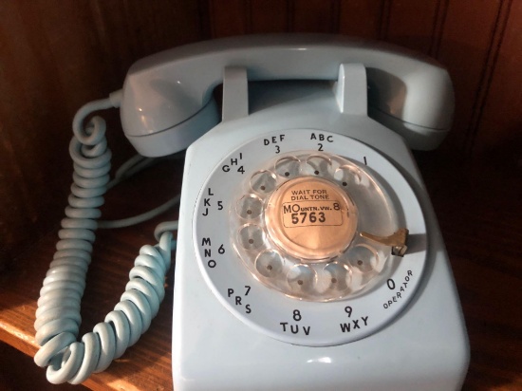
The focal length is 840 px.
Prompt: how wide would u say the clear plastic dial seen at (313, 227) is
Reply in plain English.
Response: Close to 3 inches.

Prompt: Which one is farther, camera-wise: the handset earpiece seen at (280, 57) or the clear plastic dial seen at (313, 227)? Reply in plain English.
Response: The handset earpiece is the farther one.

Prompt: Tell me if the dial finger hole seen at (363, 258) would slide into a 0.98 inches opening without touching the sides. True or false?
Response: True

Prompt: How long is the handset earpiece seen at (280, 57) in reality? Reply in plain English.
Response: I'd guess 7 inches.

